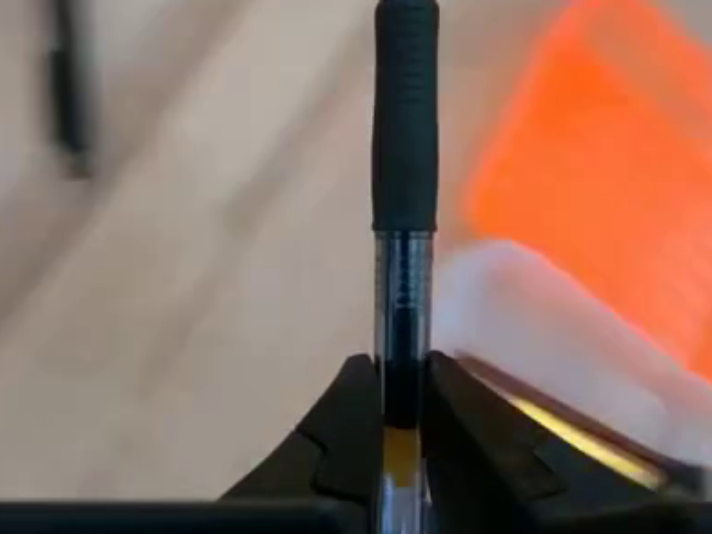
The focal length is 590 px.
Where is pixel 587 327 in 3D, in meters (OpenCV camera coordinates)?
(0.112, 0.030, 0.286)

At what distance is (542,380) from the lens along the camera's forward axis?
0.27 meters

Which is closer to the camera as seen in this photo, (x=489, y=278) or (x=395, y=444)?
(x=395, y=444)

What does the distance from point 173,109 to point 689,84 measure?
25.8 cm

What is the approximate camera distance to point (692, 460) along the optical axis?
31.9 centimetres

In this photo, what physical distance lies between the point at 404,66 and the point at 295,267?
142 millimetres

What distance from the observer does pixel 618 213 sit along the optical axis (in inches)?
11.56

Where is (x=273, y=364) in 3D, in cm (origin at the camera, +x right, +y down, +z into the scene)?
(-3.1, 3.7, 21.9)

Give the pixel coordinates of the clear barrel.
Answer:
(404, 340)

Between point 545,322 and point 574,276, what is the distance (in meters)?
0.03

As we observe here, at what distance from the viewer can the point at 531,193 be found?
270 millimetres

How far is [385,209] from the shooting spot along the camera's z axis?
89 millimetres

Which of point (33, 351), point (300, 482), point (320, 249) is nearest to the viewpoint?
point (300, 482)

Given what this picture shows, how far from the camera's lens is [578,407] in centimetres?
28.3

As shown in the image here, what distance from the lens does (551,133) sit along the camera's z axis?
0.28 metres

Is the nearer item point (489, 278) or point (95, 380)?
point (95, 380)

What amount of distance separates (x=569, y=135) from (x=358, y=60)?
11.1cm

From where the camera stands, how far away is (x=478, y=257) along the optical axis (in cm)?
25.8

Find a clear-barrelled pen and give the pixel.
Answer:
(404,168)
